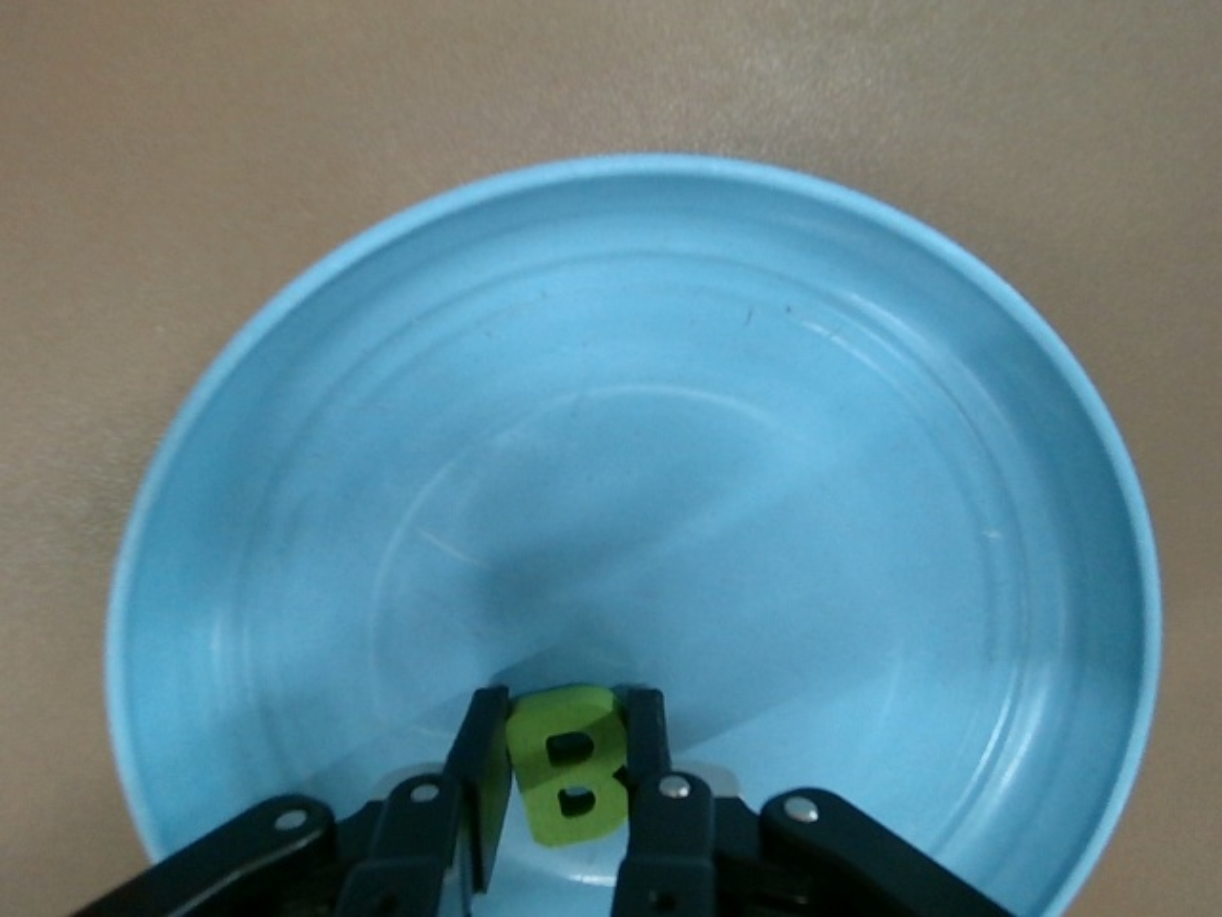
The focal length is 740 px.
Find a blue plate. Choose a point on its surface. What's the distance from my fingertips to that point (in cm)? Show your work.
Where the fingertips would meet: pixel (566, 730), depth ≈ 16.4 cm
Blue plate: pixel (684, 425), depth ≈ 14.9 cm
Forward = object depth − fingertip depth = 14.9 − 16.4 = -1.5 cm
Right of the fingertips ≈ 2.5 cm
Down from the fingertips ≈ -6.7 cm
Straight-line distance = √(forward² + right² + down²) = √((-1.5)² + 2.5² + (-6.7)²) = 7.3 cm
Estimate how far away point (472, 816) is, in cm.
12.2
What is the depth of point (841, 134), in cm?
14.4
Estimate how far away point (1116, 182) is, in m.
0.148
